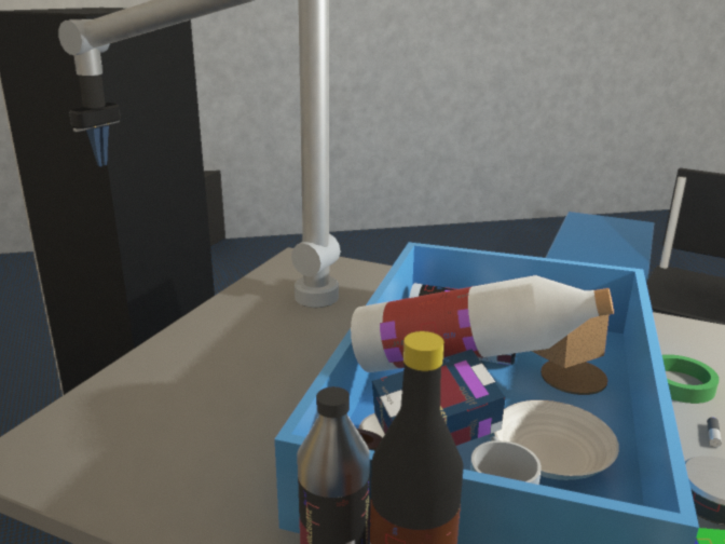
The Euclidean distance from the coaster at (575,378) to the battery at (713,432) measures 0.197 m.
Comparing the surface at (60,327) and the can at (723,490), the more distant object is the surface at (60,327).
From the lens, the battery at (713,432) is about 0.873 m away.
